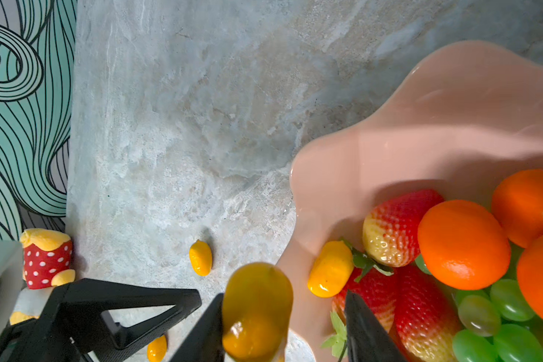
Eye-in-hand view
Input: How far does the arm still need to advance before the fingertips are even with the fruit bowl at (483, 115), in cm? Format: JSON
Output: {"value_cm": 7.4}
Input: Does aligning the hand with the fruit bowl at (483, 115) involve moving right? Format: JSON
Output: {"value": true}
